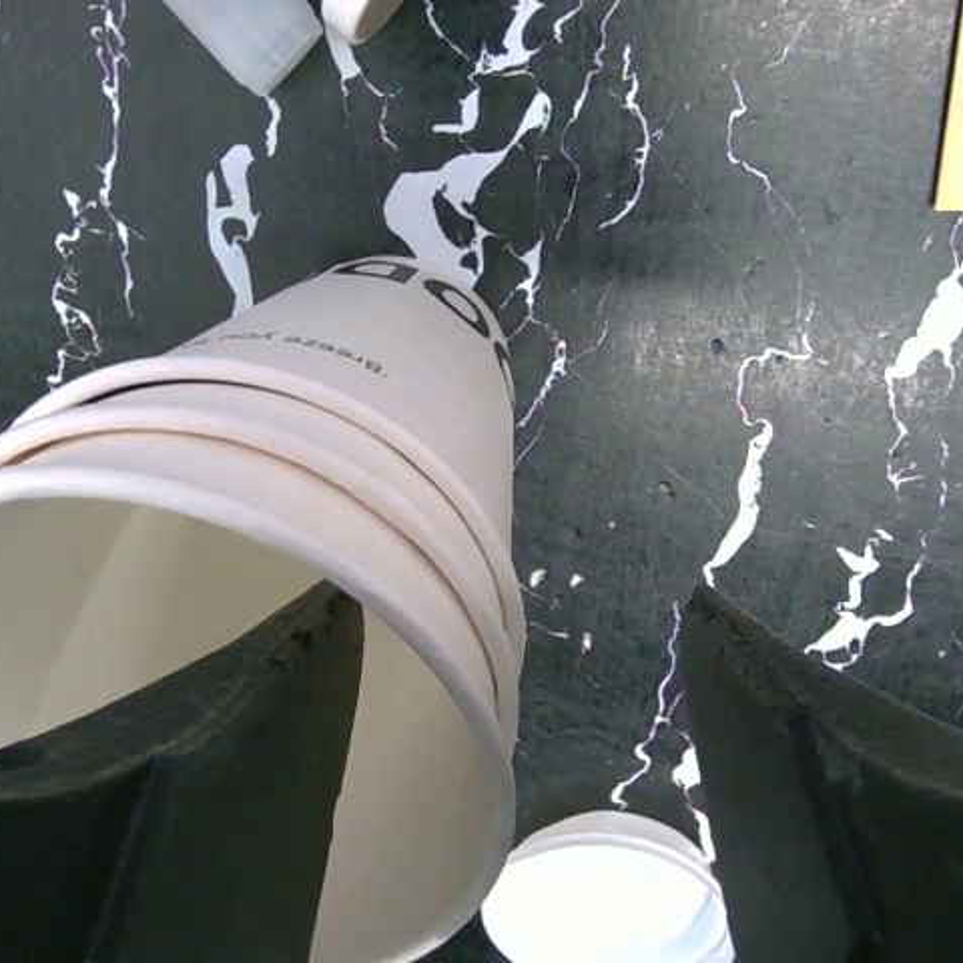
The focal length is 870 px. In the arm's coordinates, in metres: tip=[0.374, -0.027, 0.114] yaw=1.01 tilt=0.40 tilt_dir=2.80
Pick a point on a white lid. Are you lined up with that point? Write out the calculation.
White lid: at (602, 893)
Spot straight below the gripper: (518, 592)
Offset right in the picture ≈ 0.021 m
Offset up in the picture ≈ -0.202 m
Picture right, in the arm's axes = (cos(yaw), sin(yaw)) = (cos(1.01), sin(1.01)) = (0.532, 0.847)
Picture up, in the arm's axes = (-sin(yaw), cos(yaw)) = (-0.847, 0.532)
Move = offset right × picture right + offset up × picture up = 0.021 × (0.532, 0.847) + (-0.202) × (-0.847, 0.532) = (0.182, -0.090) m
Target = tip + move = (0.374, -0.027) + (0.182, -0.090) = (0.556, -0.117) m
Length of the move = √(0.182² + (-0.090)²) = 0.203 m
Lined up (within 0.02 m)? 0.203 ≥ 0.02, so no
